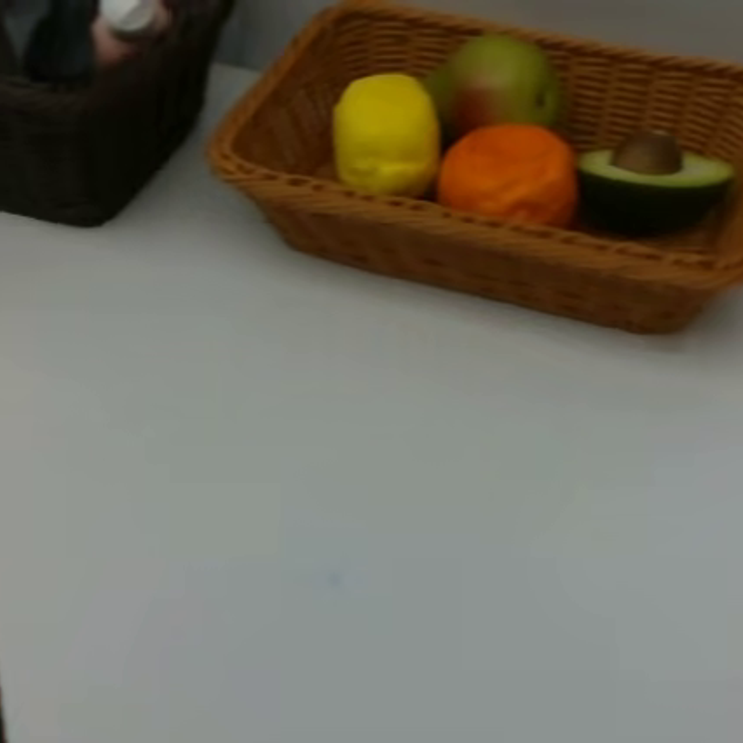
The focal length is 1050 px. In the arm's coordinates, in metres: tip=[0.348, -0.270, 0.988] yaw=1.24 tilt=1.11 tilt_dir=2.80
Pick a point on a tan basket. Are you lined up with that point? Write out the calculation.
Tan basket: at (532, 278)
Spot straight below the gripper: below the picture
Gap right in the picture ≈ 0.075 m
Gap up in the picture ≈ 0.351 m
Picture right, in the arm's axes = (cos(yaw), sin(yaw)) = (cos(1.24), sin(1.24)) = (0.325, 0.946)
Picture up, in the arm's axes = (-sin(yaw), cos(yaw)) = (-0.946, 0.325)
Move = gap right × picture right + gap up × picture up = 0.075 × (0.325, 0.946) + 0.351 × (-0.946, 0.325) = (-0.308, 0.185) m
New position = tip + move = (0.348, -0.270) + (-0.308, 0.185) = (0.040, -0.085) m
Distance to move = √((-0.308)² + 0.185²) = 0.359 m
Lined up (within 0.02 m)? 0.359 ≥ 0.02, so no
